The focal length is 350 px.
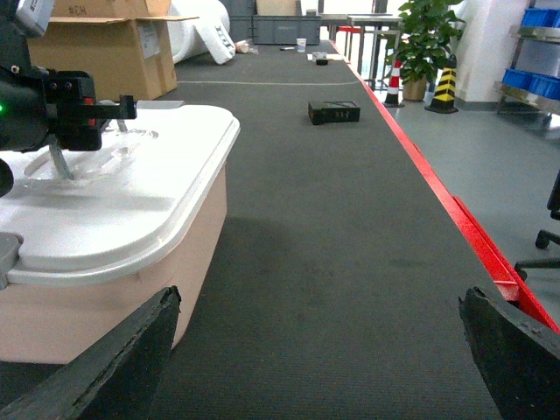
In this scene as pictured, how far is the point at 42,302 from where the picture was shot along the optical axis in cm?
25.8

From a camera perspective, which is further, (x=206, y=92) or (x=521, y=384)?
(x=206, y=92)

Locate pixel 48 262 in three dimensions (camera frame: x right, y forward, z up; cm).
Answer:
(-14.6, 21.4, -2.7)

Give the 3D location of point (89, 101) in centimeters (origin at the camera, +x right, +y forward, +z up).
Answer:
(-16.0, 28.4, 9.5)

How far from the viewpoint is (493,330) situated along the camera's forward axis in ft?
0.279

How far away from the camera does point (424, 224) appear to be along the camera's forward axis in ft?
1.776

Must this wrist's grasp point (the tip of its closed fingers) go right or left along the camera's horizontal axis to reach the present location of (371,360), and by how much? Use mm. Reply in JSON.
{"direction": "right", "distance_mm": 73}

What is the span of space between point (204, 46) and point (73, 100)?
2051mm

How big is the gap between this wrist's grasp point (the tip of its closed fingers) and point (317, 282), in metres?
0.331

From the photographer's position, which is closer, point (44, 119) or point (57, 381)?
point (57, 381)

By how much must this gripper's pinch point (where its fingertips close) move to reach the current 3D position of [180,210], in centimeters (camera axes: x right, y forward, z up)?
(-9.0, 16.9, 2.9)

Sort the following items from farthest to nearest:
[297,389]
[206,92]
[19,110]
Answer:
[206,92], [297,389], [19,110]

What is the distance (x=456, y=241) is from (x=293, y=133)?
1.762 feet

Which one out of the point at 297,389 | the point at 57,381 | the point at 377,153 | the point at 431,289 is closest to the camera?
the point at 57,381

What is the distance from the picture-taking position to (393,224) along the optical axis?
541 mm

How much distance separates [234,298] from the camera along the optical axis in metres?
0.400

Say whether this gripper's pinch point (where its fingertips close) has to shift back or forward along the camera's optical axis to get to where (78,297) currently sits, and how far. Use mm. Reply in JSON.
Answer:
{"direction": "forward", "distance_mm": 150}

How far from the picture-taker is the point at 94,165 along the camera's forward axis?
12.67 inches

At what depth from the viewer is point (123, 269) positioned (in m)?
0.222

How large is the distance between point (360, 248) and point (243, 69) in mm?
1567

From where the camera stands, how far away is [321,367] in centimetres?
32.9

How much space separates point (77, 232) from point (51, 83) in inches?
4.80

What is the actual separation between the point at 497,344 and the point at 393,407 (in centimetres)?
25.4

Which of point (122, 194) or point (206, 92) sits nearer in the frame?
point (122, 194)

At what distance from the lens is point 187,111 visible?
0.462 metres

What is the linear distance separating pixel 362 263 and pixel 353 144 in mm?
463

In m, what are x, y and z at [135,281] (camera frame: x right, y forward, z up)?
(-0.108, 0.249, -0.046)
